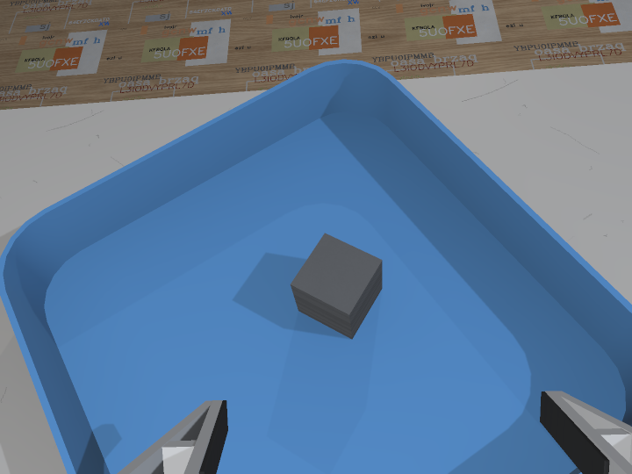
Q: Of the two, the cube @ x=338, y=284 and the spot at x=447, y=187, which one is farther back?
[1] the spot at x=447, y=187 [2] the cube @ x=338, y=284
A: 1
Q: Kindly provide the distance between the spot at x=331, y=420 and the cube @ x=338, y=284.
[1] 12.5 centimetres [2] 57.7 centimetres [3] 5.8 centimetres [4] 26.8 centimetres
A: 3
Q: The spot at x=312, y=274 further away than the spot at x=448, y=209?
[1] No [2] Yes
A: 1
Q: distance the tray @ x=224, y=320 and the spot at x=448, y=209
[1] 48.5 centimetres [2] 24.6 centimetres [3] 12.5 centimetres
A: 3
